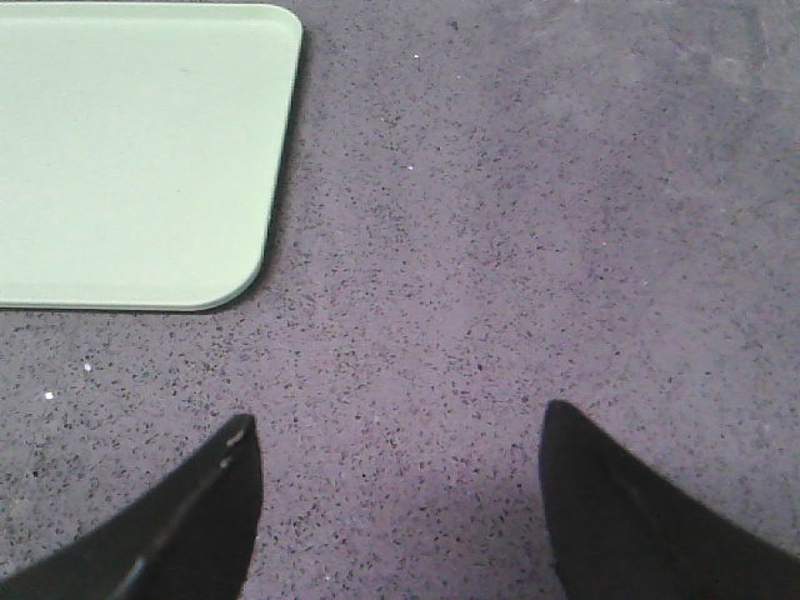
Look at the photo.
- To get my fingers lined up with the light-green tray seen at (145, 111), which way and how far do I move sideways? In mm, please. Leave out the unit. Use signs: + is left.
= 174
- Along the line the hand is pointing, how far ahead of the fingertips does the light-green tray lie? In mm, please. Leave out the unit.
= 332
